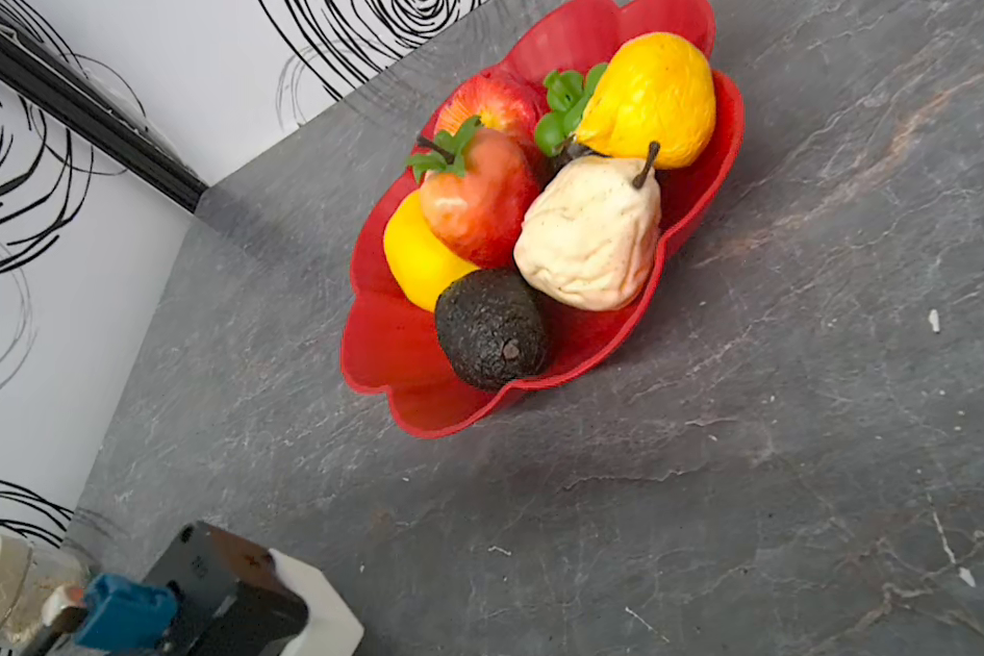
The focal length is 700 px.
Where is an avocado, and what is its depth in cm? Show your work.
Position in the image: (487, 316)
Edges: (469, 274), (510, 380)
Span in pixels = sqrt((510 - 469)**2 + (380 - 274)**2) = 114 px
True span ~ 5.3 cm
Distance from the camera = focal length * true span / span in pixels = 700 * 5.3 / 114 = 32.5 cm
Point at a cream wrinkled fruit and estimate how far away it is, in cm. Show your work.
Position in the image: (585, 251)
Edges: (524, 225), (657, 239)
Span in pixels = sqrt((657 - 524)**2 + (239 - 225)**2) = 134 px
True span ~ 6.1 cm
Distance from the camera = focal length * true span / span in pixels = 700 * 6.1 / 134 = 31.9 cm
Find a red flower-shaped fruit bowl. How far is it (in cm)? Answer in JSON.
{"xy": [390, 355], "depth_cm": 40.0}
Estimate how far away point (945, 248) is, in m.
0.265
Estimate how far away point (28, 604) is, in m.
0.575
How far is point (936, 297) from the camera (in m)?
0.260
